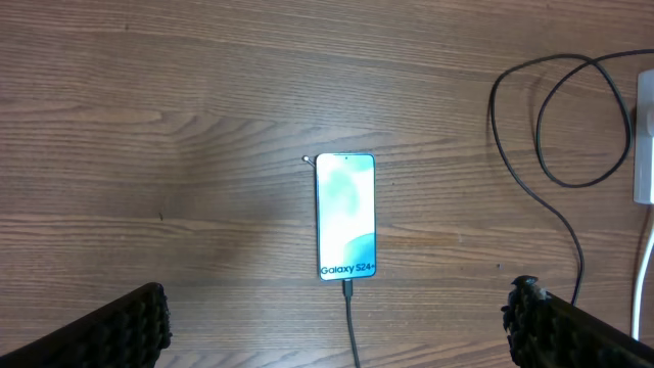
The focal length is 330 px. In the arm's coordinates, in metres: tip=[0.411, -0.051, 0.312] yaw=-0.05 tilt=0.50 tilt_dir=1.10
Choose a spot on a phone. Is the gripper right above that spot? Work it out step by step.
Phone: at (343, 169)
Spot straight below the gripper: (269, 211)
Error right in the picture ≈ 0.089 m
Error up in the picture ≈ 0.053 m
Picture right, in the arm's axes = (cos(yaw), sin(yaw)) = (cos(-0.05), sin(-0.05)) = (0.999, -0.050)
Picture up, in the arm's axes = (-sin(yaw), cos(yaw)) = (0.050, 0.999)
Move = error right * picture right + error up * picture up = 0.089 * (0.999, -0.050) + 0.053 * (0.050, 0.999) = (0.092, 0.048) m
Target = tip + move = (0.411, -0.051) + (0.092, 0.048) = (0.503, -0.003) m
Length of the move = sqrt(0.092^2 + 0.048^2) = 0.104 m
Lined up (within 0.02 m)? 0.104 >= 0.02, so no
